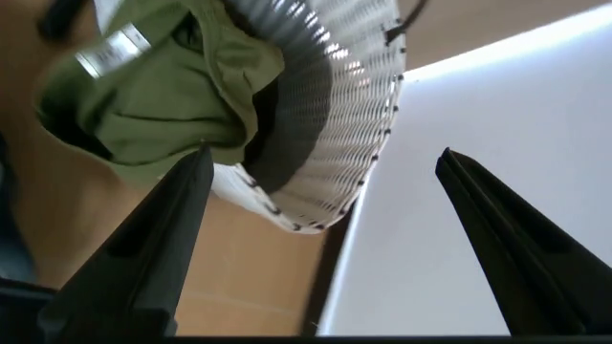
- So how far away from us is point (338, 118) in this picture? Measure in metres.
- approx. 0.514 m
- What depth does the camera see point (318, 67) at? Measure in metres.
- approx. 0.556 m
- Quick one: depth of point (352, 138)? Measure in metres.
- approx. 0.470 m
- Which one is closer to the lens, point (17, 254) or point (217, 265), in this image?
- point (17, 254)
